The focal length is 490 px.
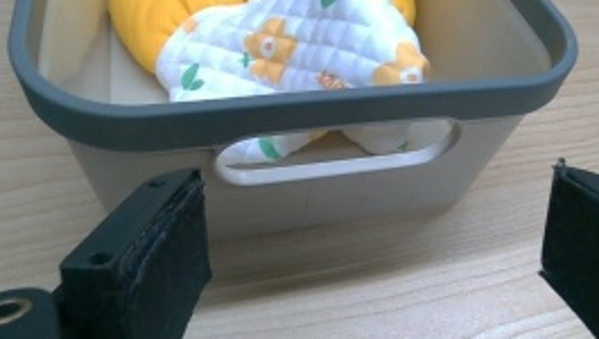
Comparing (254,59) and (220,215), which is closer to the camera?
(220,215)

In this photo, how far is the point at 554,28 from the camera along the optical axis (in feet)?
0.608

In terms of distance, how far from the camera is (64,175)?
22.9 centimetres

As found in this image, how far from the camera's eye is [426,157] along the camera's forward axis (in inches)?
7.26

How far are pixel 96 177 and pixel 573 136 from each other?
0.831 feet

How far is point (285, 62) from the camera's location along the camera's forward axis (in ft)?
0.728

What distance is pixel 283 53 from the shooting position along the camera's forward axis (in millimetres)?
223

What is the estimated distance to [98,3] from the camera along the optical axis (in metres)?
0.267

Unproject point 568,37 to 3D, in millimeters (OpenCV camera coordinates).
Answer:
(101, -50, 178)

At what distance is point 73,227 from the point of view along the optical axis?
8.43 inches

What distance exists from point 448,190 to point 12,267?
0.605 ft

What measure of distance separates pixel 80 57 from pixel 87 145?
8.7 cm

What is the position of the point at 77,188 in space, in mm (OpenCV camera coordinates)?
(-99, 9, 226)

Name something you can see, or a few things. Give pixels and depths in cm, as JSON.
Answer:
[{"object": "cloth", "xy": [299, 23], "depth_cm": 22.0}]

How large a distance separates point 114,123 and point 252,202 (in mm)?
63

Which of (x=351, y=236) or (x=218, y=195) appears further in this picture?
(x=351, y=236)

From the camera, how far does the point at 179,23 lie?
0.797 ft

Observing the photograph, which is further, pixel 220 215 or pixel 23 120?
pixel 23 120
